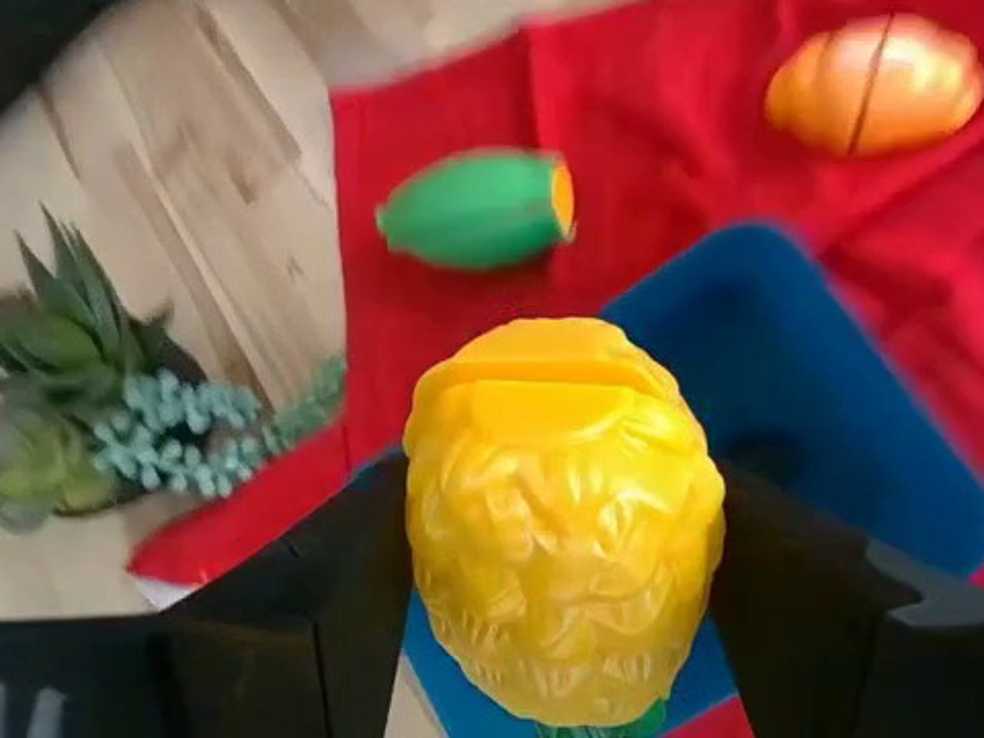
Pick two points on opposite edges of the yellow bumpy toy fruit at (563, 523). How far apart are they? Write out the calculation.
Actual span: about 4.2 cm
Edge pixels: (409, 527), (722, 519)
Span in the image = sqrt((722 - 409)^2 + (527 - 519)^2) = 313 px
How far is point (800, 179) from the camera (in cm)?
26.8
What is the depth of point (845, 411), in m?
0.254
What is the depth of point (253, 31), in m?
0.374
